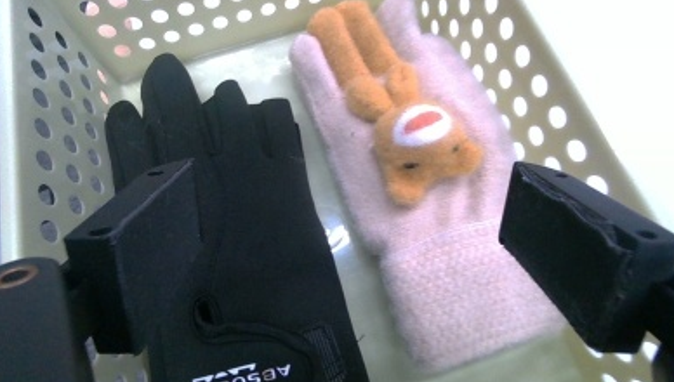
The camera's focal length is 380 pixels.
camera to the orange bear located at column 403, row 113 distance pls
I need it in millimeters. ~156 mm
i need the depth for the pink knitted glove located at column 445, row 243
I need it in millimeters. ~158 mm
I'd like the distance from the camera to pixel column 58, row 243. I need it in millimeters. ~138 mm
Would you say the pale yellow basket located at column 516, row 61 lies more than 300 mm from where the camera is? no
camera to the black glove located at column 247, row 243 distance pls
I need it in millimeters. ~168 mm
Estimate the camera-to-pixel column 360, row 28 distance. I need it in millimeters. ~208 mm
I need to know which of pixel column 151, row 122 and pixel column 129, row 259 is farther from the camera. pixel column 151, row 122
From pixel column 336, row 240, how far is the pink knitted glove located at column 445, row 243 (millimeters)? ~61 mm
